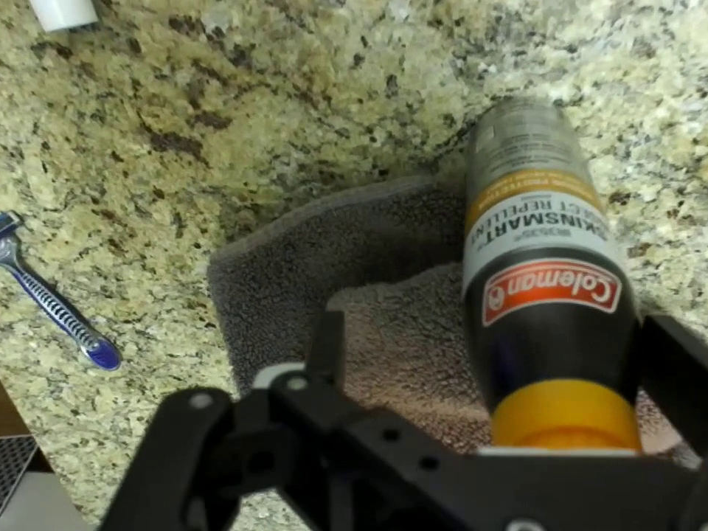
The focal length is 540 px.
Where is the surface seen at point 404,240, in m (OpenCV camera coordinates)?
(0.026, -0.013, 0.278)

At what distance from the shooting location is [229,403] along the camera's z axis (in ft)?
0.36

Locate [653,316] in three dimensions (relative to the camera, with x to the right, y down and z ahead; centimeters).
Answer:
(8.4, 1.4, 14.7)

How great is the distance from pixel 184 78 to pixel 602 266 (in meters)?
0.22

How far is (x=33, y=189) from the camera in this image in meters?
0.32

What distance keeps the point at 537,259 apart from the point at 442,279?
80 millimetres

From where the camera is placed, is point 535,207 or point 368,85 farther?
point 368,85

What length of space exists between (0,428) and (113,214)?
206.4 cm

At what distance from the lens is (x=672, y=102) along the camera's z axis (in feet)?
0.81

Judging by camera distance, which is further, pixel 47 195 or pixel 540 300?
pixel 47 195

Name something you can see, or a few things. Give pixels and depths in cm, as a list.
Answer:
- silver bottle (542,228): 16.4 cm

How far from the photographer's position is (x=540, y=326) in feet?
0.46

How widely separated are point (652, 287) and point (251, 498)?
1.233ft

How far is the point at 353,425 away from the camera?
0.308ft

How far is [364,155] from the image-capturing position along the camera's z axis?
0.933 ft

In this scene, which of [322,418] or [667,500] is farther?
[322,418]

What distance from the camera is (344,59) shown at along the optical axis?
0.26 m

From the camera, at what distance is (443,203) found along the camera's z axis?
0.869 feet
